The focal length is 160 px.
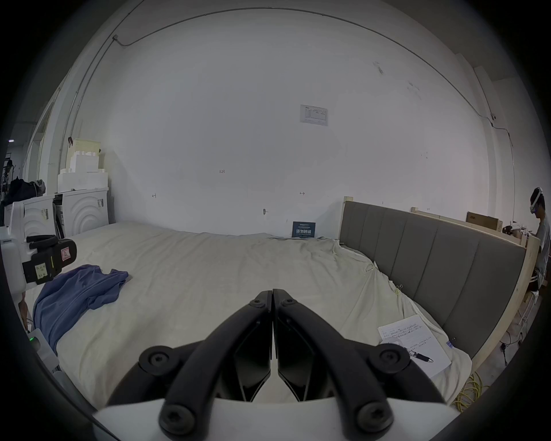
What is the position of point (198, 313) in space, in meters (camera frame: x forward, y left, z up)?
(0.377, 0.216, -0.257)

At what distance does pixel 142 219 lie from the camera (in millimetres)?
1183

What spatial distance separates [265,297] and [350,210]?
104.6 cm

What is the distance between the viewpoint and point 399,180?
3.902ft

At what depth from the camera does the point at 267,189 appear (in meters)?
1.183

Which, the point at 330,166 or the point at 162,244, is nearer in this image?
the point at 162,244

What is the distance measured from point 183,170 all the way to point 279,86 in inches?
40.62

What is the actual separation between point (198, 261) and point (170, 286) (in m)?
0.218

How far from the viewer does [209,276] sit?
1.849ft

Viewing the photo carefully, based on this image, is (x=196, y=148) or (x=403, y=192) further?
(x=403, y=192)

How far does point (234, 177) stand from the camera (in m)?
1.158

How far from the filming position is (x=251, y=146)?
44.10 inches

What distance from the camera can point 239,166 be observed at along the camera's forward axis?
114.5 cm

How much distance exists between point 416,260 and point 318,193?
2.869ft

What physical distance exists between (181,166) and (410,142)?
6.882ft

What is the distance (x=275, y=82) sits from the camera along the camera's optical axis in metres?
1.010

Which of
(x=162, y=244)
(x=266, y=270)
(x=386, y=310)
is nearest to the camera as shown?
(x=386, y=310)

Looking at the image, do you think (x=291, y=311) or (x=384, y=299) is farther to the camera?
(x=384, y=299)

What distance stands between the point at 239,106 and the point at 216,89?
0.956 ft

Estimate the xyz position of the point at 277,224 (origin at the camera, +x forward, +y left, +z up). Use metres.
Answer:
(1.233, -0.009, -0.027)

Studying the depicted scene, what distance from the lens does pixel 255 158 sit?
1.138 meters

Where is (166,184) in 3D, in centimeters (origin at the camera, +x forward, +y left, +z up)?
(114.2, 91.0, 30.7)

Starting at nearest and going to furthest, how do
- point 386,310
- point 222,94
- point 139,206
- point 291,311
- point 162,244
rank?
point 291,311, point 386,310, point 162,244, point 222,94, point 139,206
